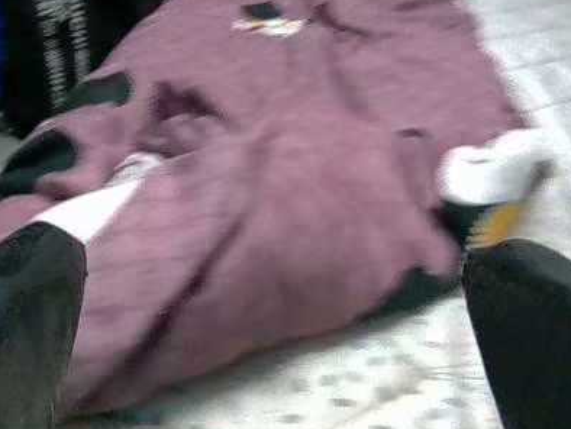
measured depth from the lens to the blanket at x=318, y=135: 35.9 centimeters
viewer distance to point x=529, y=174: 38.1 centimeters
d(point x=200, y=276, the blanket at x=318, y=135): 15.5 centimeters
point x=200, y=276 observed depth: 23.2 centimeters
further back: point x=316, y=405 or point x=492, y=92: point x=492, y=92
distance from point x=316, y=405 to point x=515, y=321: 20.0 centimeters
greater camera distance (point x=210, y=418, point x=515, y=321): point x=210, y=418
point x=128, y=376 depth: 21.6 centimeters
